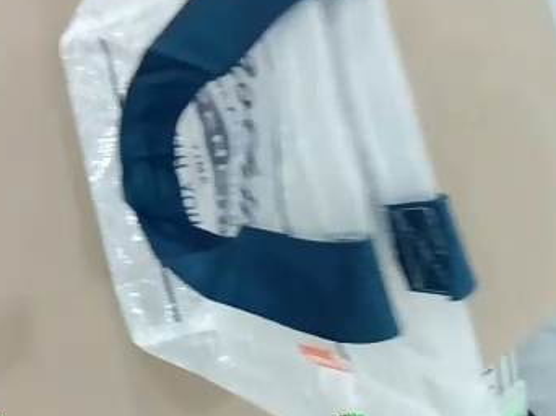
the surface at (106, 62) depth from viewpoint = 421 mm
viewer distance to the surface at (26, 137) = 396 mm
range the surface at (106, 62) to the surface at (438, 77) = 346 mm
range to the surface at (7, 312) = 380 mm
the surface at (36, 285) depth value = 393 mm
the surface at (18, 134) → the surface at (26, 137) length = 7 mm
the surface at (18, 134) observed depth = 393 mm
nearest to cam (the surface at (88, 225)|the surface at (438, 77)) = the surface at (88, 225)
